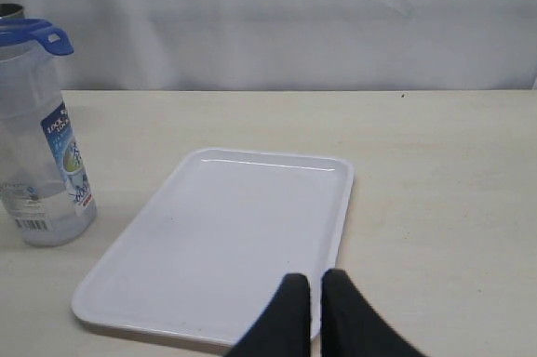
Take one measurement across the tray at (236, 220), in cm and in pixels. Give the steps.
Real size ≈ 19.9 cm
Opposite edges: (125, 230), (335, 260)
Apparent size = sqrt((335 - 125)^2 + (260 - 230)^2) = 212 px
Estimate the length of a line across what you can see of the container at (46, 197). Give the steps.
Real size ≈ 19.3 cm
Opposite edges: (20, 20), (54, 245)
Apparent size = sqrt((54 - 20)^2 + (245 - 20)^2) = 228 px
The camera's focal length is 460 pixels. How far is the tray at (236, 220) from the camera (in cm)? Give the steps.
Distance from the camera = focal length * real size / apparent size = 460 * 19.9 / 212 = 43.2 cm
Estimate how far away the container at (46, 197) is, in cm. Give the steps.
Distance from the camera = focal length * real size / apparent size = 460 * 19.3 / 228 = 38.9 cm
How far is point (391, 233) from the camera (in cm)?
42.6
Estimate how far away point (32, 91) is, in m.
0.359
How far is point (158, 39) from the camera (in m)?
0.693
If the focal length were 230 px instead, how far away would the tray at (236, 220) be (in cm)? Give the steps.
Distance from the camera = focal length * real size / apparent size = 230 * 19.9 / 212 = 21.6 cm
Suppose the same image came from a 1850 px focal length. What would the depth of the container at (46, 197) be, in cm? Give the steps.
Distance from the camera = focal length * real size / apparent size = 1850 * 19.3 / 228 = 156.6 cm
